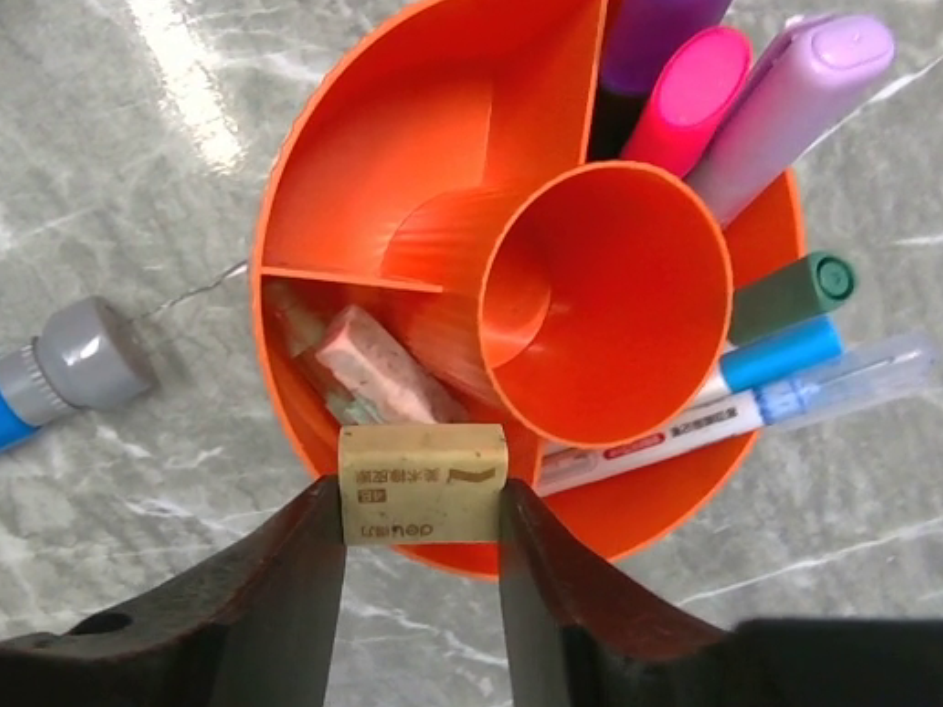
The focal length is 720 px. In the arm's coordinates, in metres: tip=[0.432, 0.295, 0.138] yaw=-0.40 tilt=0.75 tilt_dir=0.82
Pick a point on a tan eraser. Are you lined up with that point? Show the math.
Tan eraser: pixel (423, 485)
Going straight down, the gripper lands at: (419, 494)
Error right in the image: about -0.002 m
Error up in the image: about 0.005 m
Image right, in the arm's axes = (cos(yaw), sin(yaw)) = (cos(-0.40), sin(-0.40)) = (0.921, -0.389)
Image up, in the arm's axes = (-sin(yaw), cos(yaw)) = (0.389, 0.921)
Move = error right * image right + error up * image up = -0.002 * (0.921, -0.389) + 0.005 * (0.389, 0.921) = (0.000, 0.005) m
New position = tip + move = (0.432, 0.295) + (0.000, 0.005) = (0.432, 0.300) m
Length of the move = sqrt(0.000^2 + 0.005^2) = 0.005 m
Lined up (within 0.02 m)? 0.005 < 0.02, so yes
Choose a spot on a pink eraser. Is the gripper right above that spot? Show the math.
Pink eraser: pixel (379, 362)
Going straight down, the gripper lands at: (419, 494)
Error right in the image: about 0.004 m
Error up in the image: about 0.020 m
Image right, in the arm's axes = (cos(yaw), sin(yaw)) = (cos(-0.40), sin(-0.40)) = (0.921, -0.389)
Image up, in the arm's axes = (-sin(yaw), cos(yaw)) = (0.389, 0.921)
Move = error right * image right + error up * image up = 0.004 * (0.921, -0.389) + 0.020 * (0.389, 0.921) = (0.011, 0.017) m
New position = tip + move = (0.432, 0.295) + (0.011, 0.017) = (0.443, 0.312) m
Length of the move = sqrt(0.011^2 + 0.017^2) = 0.02025 m
Lined up (within 0.02 m)? 0.02025 >= 0.02, so no
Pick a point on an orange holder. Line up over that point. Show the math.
Orange holder: pixel (326, 190)
Going straight down, the gripper lands at: (419, 494)
Error right in the image: about -0.005 m
Error up in the image: about 0.069 m
Image right, in the arm's axes = (cos(yaw), sin(yaw)) = (cos(-0.40), sin(-0.40)) = (0.921, -0.389)
Image up, in the arm's axes = (-sin(yaw), cos(yaw)) = (0.389, 0.921)
Move = error right * image right + error up * image up = -0.005 * (0.921, -0.389) + 0.069 * (0.389, 0.921) = (0.022, 0.065) m
New position = tip + move = (0.432, 0.295) + (0.022, 0.065) = (0.454, 0.360) m
Length of the move = sqrt(0.022^2 + 0.065^2) = 0.069 m
Lined up before moving (within 0.02 m)? 0.069 >= 0.02, so no
